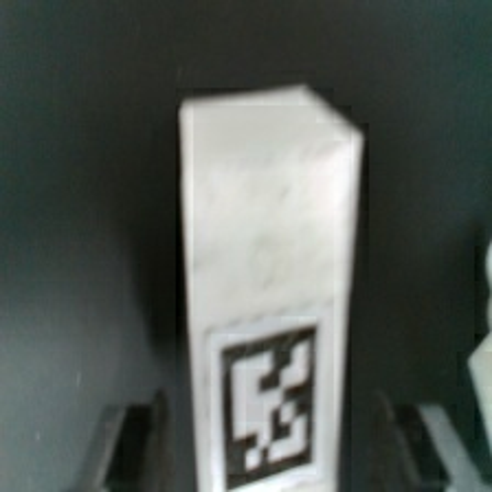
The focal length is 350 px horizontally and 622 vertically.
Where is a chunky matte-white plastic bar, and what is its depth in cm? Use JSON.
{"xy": [271, 179], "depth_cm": 5.8}
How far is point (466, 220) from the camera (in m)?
0.109
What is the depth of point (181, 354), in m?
0.098
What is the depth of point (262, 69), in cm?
8.5
